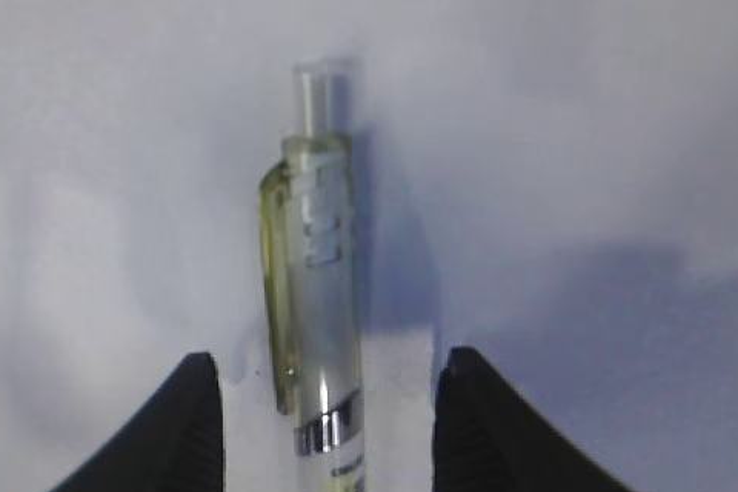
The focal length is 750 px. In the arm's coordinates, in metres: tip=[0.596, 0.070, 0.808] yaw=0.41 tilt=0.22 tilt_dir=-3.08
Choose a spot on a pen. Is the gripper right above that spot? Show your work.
Pen: pixel (325, 383)
Spot straight below the gripper: (324, 368)
Error right in the image ≈ 0.000 m
Error up in the image ≈ -0.003 m
Image right, in the arm's axes = (cos(yaw), sin(yaw)) = (cos(0.41), sin(0.41)) = (0.917, 0.399)
Image up, in the arm's axes = (-sin(yaw), cos(yaw)) = (-0.399, 0.917)
Move = error right · image right + error up · image up = 0.000 · (0.917, 0.399) + (-0.003) · (-0.399, 0.917) = (0.001, -0.003) m
Target = tip + move = (0.596, 0.070) + (0.001, -0.003) = (0.597, 0.067) m
Distance to move = √(0.001² + (-0.003)²) = 0.003 m
Lined up (within 0.02 m)? 0.003 < 0.02, so yes
